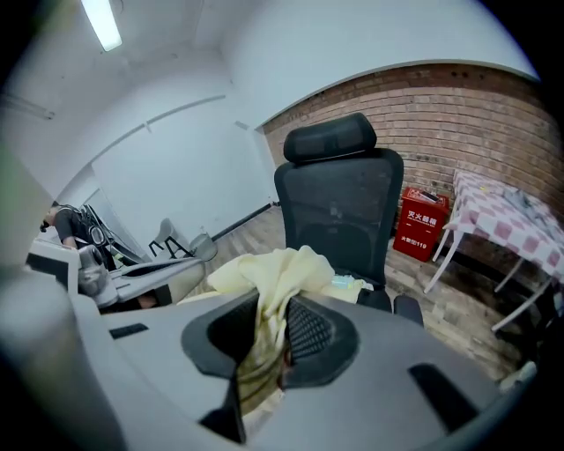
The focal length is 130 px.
> Which one is deeper in the image, the spot at (319,182) or the spot at (166,202)?
A. the spot at (166,202)
B. the spot at (319,182)
A
> How far does the spot at (238,136) sit from the spot at (166,202)?
A. 0.85 metres
B. 0.30 metres
C. 1.43 metres
D. 0.50 metres
C
> From the camera, how far is the spot at (238,136)?
A. 1.77 metres
B. 1.25 metres
C. 2.50 metres
D. 0.89 metres
A
> Distance of the spot at (169,232) from the lens?
A. 1.39 metres
B. 2.86 metres
A
> The spot at (352,150) nearer to the lens than the spot at (255,223)?
A. Yes
B. No
A
> I want to know how far the spot at (255,223) is from the spot at (264,166).
A. 0.98 metres
B. 2.14 metres
A
> What's the camera depth reading for the spot at (264,166)?
A. 2.09 metres
B. 0.45 metres
C. 0.97 metres
A
